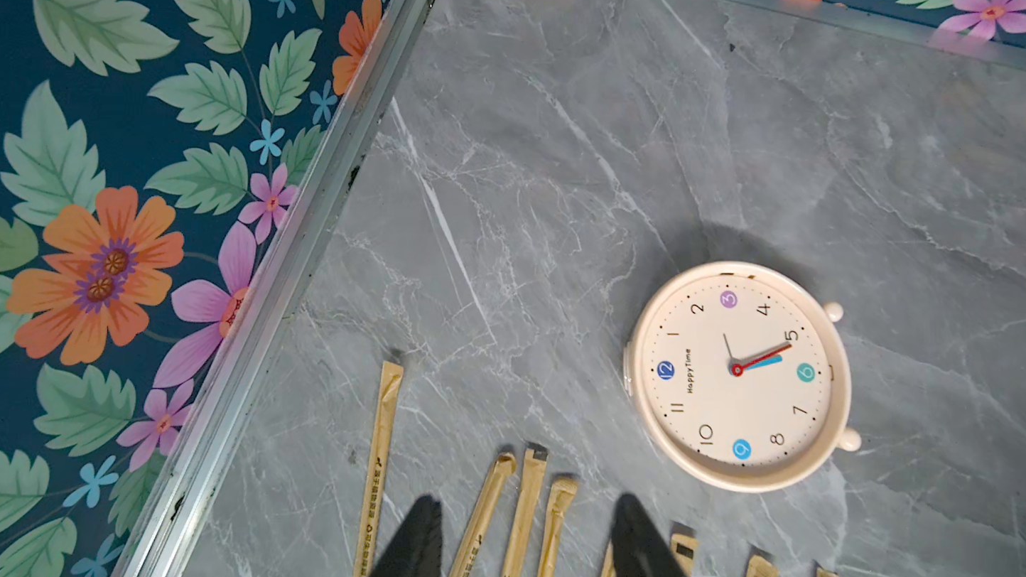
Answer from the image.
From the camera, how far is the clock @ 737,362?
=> I'd estimate 28.8 centimetres.
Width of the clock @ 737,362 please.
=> Around 12.8 centimetres across.
